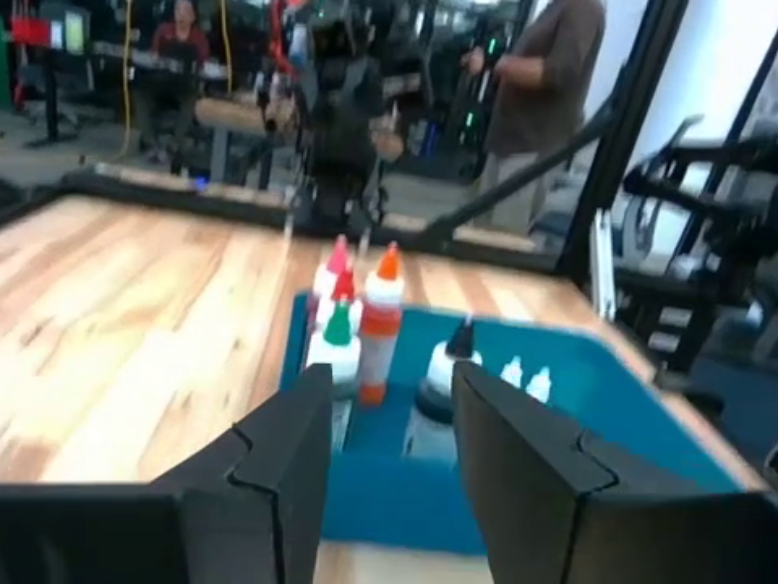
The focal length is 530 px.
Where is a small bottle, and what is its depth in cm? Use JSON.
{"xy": [383, 292], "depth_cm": 37.4}
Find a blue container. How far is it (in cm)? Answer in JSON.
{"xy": [397, 502], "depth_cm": 26.8}
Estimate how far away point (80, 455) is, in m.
0.312
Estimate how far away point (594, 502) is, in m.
0.056
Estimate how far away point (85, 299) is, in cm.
48.4
